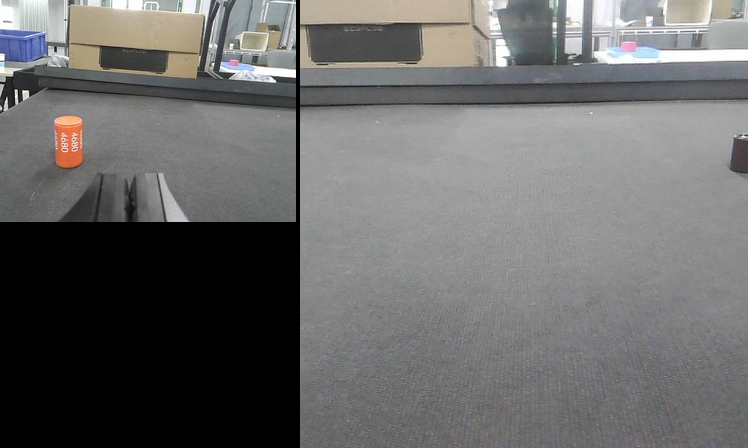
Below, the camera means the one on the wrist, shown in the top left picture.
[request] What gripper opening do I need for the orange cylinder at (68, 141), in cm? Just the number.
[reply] 4.3
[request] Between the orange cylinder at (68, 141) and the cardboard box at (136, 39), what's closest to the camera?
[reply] orange cylinder
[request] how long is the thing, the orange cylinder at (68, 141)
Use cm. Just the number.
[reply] 8.5
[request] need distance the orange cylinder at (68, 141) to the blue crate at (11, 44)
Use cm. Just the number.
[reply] 121.2
